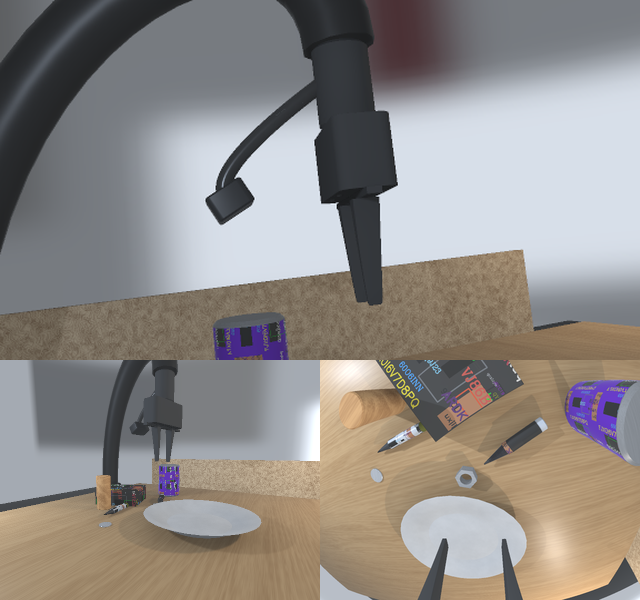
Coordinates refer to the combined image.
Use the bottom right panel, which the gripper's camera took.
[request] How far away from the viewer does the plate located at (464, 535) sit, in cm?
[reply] about 28.9 centimetres
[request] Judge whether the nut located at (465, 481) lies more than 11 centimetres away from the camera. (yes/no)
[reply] yes
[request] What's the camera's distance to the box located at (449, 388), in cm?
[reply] about 14.2 centimetres
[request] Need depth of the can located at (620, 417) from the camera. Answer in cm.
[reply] about 8.3 centimetres
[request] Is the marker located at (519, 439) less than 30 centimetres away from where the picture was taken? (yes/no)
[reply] yes
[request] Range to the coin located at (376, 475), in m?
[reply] about 0.243 metres
